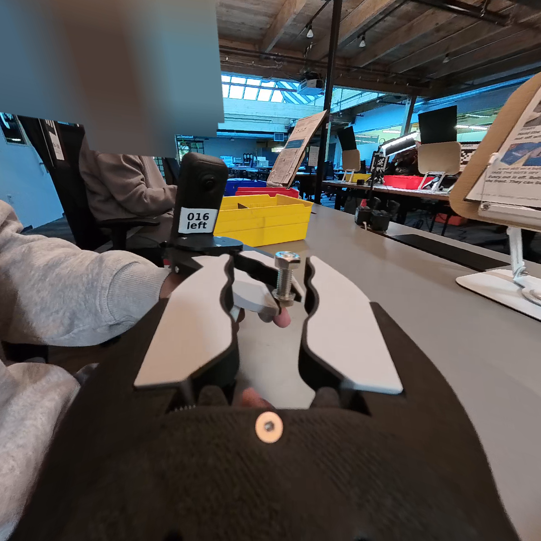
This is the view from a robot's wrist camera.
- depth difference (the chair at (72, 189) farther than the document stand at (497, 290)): 38.9 centimeters
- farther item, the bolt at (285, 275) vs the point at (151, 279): The point at (151, 279)
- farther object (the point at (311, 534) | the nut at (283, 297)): The nut at (283, 297)
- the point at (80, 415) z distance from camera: 5.5 centimeters
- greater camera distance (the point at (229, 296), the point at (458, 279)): The point at (458, 279)
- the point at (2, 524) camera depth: 13.8 centimeters
